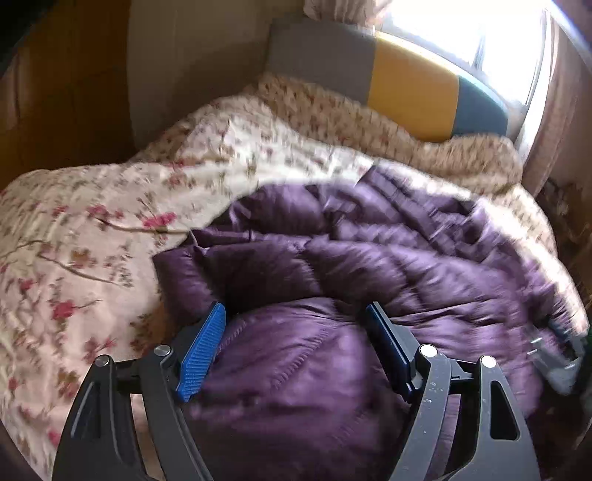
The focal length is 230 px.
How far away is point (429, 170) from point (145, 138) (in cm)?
159.1

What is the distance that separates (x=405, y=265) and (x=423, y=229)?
7.6 centimetres

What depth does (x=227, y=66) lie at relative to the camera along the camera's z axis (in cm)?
81.5

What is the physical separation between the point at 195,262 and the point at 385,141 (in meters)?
0.752

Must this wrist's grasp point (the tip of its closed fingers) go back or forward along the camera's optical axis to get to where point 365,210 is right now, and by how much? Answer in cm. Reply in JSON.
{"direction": "forward", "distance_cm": 3.9}

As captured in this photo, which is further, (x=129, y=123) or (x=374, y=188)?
(x=129, y=123)

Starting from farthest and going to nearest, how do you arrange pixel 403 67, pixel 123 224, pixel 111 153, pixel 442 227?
pixel 111 153, pixel 403 67, pixel 442 227, pixel 123 224

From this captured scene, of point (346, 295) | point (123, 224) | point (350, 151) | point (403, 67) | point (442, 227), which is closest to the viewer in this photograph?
point (346, 295)

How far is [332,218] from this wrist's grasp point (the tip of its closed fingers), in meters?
0.063

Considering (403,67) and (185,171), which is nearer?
(185,171)

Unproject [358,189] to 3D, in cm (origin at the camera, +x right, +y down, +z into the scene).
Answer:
(5.2, -4.9, 18.2)

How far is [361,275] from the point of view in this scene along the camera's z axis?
12.3 centimetres

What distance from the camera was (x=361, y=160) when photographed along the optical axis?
1.485 ft

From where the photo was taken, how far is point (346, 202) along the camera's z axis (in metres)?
0.167

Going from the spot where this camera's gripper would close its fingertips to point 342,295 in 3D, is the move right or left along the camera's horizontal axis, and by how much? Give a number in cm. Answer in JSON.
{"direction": "right", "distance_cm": 2.6}

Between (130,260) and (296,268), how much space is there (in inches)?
5.25

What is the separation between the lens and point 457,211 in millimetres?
222

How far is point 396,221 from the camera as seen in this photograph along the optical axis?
0.183 metres

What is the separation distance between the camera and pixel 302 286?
118 millimetres

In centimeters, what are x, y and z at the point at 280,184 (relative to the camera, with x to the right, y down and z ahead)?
(-1.1, -4.5, 15.9)

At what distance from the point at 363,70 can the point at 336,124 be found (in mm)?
241

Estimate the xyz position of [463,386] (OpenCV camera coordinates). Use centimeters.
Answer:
(6.1, 5.1, 5.4)

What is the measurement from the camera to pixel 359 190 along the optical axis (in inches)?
7.15

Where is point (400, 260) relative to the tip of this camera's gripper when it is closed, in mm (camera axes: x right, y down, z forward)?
(66, -26, 2)

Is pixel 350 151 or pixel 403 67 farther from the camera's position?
pixel 403 67

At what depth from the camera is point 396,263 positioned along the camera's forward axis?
0.131 metres

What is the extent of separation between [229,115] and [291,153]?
18.5cm
